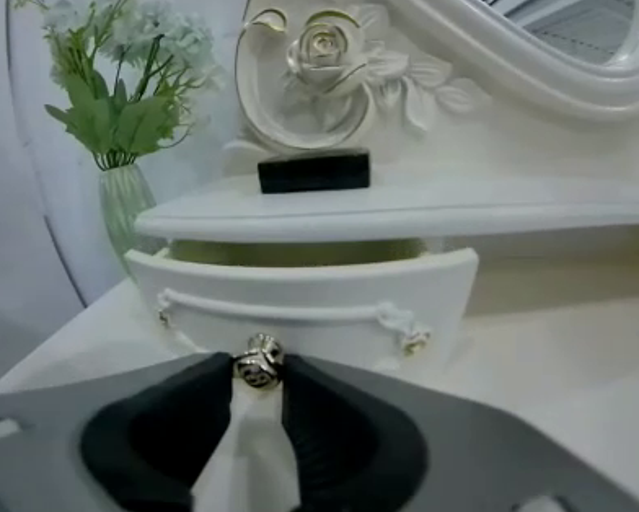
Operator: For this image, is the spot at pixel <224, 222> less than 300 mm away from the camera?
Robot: Yep.
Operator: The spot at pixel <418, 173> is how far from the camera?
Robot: Roughly 161 mm from the viewpoint.
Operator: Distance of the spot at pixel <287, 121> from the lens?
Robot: The depth is 205 mm.
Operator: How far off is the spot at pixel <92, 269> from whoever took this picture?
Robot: About 456 mm.
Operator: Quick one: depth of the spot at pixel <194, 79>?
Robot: Approximately 160 mm.
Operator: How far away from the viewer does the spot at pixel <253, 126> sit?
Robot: Roughly 204 mm.
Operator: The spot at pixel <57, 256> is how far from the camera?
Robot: Somewhere near 435 mm.
